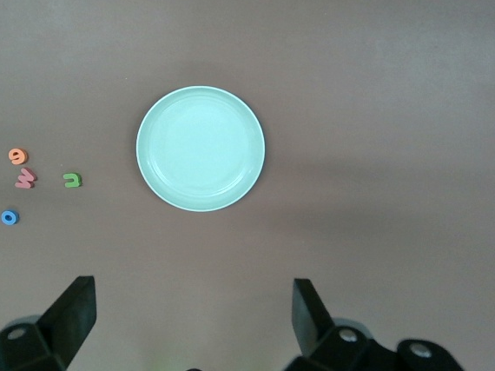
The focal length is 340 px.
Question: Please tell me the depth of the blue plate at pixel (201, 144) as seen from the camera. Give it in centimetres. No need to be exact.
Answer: Approx. 54 cm

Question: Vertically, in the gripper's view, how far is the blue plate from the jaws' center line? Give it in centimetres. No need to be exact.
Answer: Up by 5 cm

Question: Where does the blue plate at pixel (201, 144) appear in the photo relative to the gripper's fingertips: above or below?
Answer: Above

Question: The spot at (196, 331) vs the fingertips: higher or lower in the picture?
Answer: Lower

